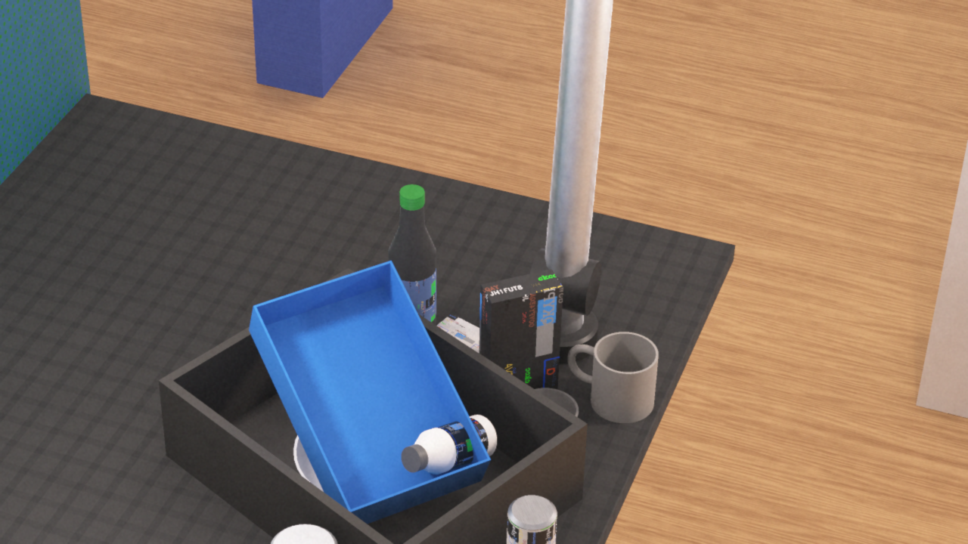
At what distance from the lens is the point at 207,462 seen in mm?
2480

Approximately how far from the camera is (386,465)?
7.981 ft

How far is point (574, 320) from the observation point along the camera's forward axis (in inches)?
105.40

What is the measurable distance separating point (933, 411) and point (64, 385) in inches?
76.52

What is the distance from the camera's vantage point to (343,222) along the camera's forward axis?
9.573 ft

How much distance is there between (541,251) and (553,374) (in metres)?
0.155

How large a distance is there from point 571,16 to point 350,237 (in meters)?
0.578

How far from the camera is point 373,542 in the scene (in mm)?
2283

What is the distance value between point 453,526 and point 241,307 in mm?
583

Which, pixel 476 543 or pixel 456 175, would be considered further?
pixel 456 175

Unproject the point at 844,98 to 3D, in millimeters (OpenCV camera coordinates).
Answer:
(818, -394, 4845)

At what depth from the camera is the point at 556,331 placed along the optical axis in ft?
8.517

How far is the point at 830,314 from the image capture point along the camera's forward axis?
4.240 meters

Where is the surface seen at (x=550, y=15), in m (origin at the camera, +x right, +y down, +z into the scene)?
(0.158, -0.614, 5.101)

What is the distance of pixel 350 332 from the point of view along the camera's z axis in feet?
8.228

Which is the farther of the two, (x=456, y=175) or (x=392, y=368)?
(x=456, y=175)

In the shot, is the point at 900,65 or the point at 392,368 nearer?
the point at 392,368
